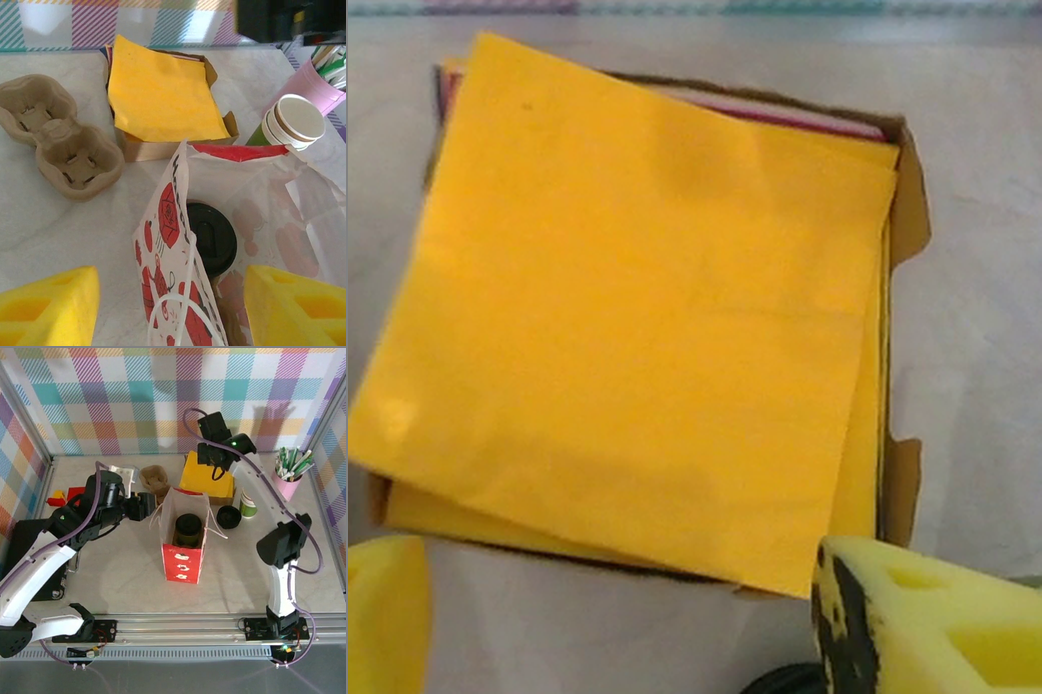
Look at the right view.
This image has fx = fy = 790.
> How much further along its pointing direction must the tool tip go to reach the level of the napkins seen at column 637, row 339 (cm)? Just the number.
22.7
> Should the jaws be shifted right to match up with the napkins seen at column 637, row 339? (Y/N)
Y
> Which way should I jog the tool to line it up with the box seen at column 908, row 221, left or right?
right
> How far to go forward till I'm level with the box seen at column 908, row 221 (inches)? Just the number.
10.2
